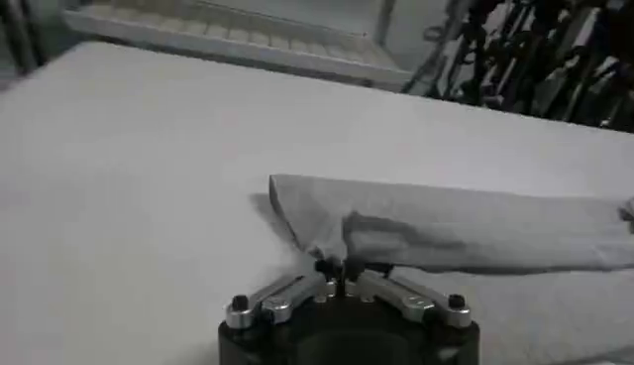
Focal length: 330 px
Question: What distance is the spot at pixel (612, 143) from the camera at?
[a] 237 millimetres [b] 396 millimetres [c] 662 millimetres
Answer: c

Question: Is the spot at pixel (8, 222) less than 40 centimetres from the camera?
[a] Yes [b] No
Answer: a

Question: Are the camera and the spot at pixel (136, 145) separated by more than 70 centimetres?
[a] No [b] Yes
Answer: a

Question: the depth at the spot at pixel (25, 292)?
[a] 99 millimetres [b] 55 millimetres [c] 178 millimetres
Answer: c

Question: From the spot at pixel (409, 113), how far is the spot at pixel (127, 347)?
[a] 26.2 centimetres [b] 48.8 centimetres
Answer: b

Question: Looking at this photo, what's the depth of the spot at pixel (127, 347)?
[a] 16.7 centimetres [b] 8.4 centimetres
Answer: a

